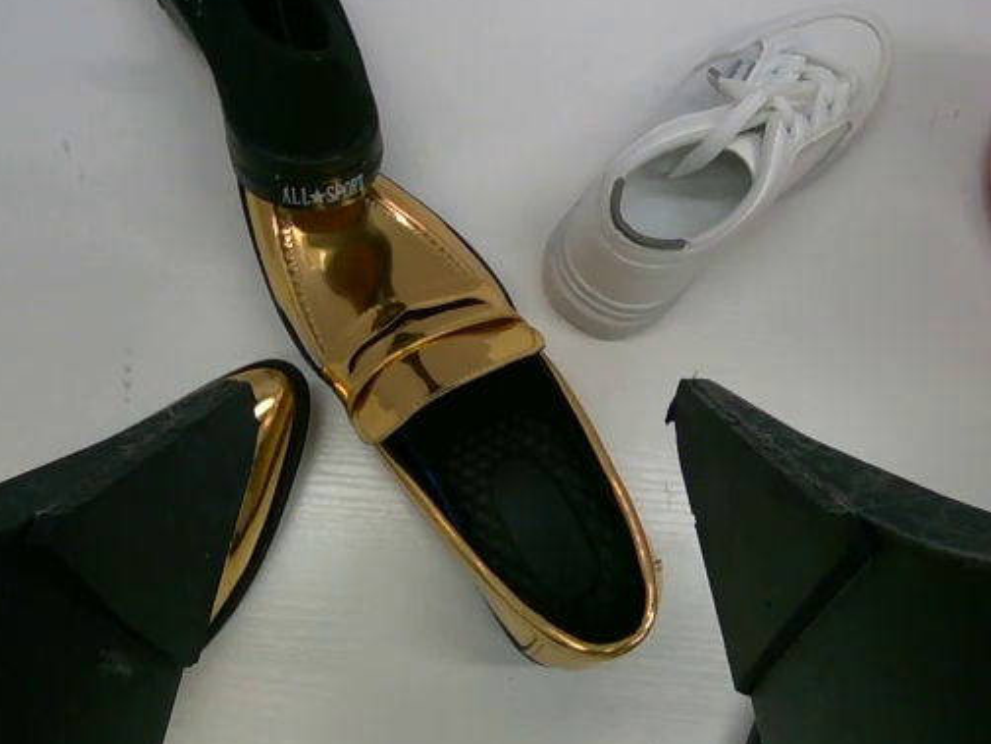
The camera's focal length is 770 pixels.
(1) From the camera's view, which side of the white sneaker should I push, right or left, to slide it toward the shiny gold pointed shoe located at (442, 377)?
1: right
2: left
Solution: 1
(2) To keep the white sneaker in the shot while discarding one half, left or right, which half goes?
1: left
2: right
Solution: 1
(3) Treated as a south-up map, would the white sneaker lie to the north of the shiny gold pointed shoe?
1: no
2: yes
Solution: 1
